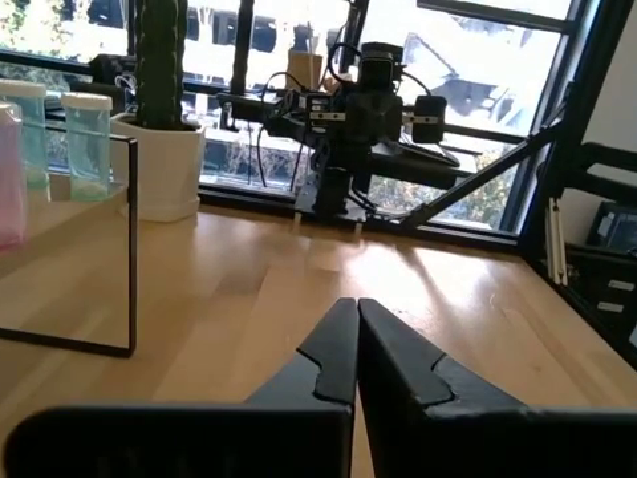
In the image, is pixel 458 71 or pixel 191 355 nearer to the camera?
pixel 191 355

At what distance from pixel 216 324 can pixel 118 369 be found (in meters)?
0.101

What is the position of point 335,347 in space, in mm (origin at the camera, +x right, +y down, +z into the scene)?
(3, 19, 75)

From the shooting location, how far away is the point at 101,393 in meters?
0.313

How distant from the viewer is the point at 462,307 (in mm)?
530

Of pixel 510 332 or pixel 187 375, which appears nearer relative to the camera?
pixel 187 375

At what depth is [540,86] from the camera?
3.185m

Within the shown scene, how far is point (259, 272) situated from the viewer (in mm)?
532

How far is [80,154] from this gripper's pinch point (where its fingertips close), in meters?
0.229

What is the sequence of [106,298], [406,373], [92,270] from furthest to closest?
[92,270] > [106,298] > [406,373]

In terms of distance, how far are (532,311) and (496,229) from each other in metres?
0.305

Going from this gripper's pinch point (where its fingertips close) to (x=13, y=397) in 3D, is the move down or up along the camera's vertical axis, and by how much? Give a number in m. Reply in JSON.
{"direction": "down", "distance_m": 0.091}

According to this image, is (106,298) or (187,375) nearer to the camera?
(187,375)

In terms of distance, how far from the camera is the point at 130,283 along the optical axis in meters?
0.336

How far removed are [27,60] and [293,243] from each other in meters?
3.435

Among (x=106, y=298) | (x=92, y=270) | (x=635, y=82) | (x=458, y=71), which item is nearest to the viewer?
(x=106, y=298)

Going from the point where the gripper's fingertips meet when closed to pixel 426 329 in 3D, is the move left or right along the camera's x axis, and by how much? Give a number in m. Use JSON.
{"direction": "right", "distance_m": 0.107}

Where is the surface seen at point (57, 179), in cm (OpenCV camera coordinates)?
(-16.3, -3.7, 26.7)

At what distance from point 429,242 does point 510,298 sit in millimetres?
190

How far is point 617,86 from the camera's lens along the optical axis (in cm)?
272.2

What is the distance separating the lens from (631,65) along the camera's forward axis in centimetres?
266.7

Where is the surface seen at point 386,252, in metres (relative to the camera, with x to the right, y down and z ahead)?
(0.105, 0.021, 0.661)

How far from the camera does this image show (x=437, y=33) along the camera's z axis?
10.034 ft

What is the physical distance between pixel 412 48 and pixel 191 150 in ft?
9.513

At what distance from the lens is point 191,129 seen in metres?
0.682

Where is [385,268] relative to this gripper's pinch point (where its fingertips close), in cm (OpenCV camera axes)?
(8.4, 2.2, 49.6)

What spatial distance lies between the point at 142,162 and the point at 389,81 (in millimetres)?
363
